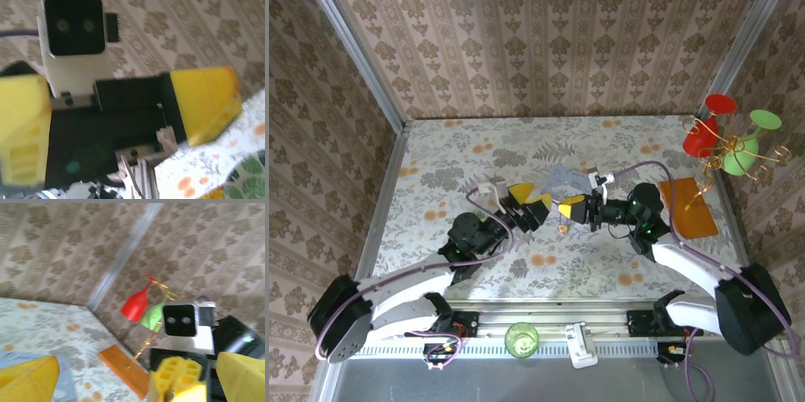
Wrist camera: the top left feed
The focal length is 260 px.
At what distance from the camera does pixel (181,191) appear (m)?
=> Looks like 0.537 meters.
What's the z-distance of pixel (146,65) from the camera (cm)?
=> It's 71.5 centimeters away.
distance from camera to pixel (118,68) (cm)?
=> The camera is 71.4 centimeters from pixel (118,68).
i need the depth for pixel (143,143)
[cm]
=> Roughly 19.9 centimeters.
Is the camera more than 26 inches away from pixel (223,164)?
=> no
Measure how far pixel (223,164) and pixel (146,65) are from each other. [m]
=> The distance is about 0.333 meters.
